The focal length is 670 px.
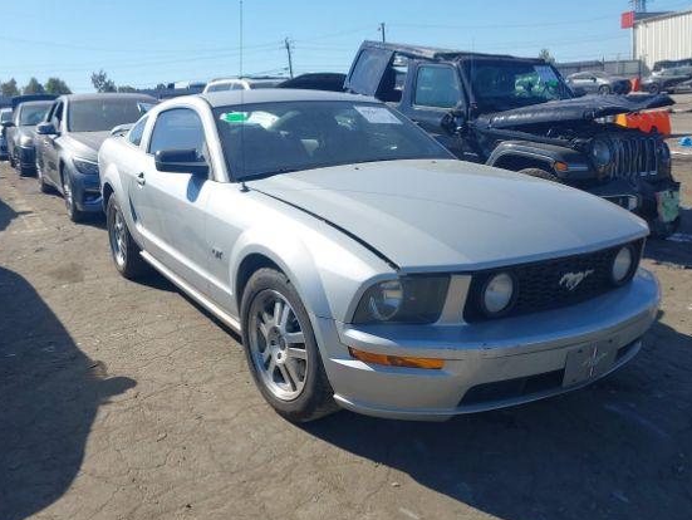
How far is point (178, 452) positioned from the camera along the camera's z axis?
10.6ft

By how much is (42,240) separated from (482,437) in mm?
6248

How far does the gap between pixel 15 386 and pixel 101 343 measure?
697mm

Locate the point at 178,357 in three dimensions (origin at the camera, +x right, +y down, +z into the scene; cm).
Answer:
(-107, 62, 428)

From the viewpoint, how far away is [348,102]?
4717 millimetres

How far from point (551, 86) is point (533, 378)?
225 inches

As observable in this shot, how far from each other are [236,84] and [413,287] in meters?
11.7

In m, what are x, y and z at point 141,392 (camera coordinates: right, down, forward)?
(-1.17, 0.76, 3.82)

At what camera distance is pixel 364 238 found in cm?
292

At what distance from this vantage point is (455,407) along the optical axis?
2794 mm

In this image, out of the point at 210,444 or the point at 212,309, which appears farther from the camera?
the point at 212,309

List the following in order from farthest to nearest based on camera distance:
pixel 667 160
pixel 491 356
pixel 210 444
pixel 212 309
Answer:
1. pixel 667 160
2. pixel 212 309
3. pixel 210 444
4. pixel 491 356

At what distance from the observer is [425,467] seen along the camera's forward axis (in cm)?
303

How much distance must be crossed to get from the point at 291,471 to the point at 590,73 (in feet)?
135

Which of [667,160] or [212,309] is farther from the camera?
[667,160]

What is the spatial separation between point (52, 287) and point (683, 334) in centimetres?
504

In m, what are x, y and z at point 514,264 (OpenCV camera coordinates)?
(0.70, 0.02, 2.80)

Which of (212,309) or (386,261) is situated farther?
(212,309)

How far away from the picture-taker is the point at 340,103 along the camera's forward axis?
4.65 m

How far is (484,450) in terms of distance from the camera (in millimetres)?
3140

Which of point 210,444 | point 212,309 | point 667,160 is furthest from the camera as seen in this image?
point 667,160

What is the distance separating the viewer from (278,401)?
3353 mm

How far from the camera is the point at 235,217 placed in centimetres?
358
